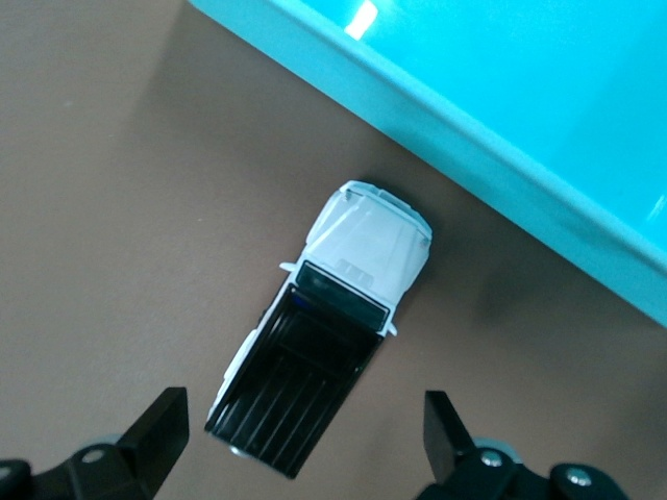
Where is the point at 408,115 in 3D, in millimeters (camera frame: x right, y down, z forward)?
(22, -41, 122)

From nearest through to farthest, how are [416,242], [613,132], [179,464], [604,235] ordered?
[604,235] < [416,242] < [613,132] < [179,464]

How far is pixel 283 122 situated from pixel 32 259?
0.147m

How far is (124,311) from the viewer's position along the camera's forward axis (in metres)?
0.207

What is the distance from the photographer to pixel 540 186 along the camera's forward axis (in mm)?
103

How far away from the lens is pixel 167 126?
19.7 cm

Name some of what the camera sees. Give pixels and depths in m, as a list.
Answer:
- jeep (322, 365): 0.158 m

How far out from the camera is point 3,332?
20.9cm

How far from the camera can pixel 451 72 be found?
0.626ft

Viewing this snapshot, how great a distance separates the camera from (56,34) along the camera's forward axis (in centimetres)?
19.4

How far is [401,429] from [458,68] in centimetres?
18.3

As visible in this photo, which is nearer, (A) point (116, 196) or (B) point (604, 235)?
(B) point (604, 235)

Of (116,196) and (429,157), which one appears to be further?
(116,196)

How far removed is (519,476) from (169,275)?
17.3 cm

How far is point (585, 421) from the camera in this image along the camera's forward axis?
8.18 inches

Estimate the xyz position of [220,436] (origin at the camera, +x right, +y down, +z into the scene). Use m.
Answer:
(-0.046, 0.075, 0.161)

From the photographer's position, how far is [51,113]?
0.198m

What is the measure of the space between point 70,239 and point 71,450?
0.114 meters
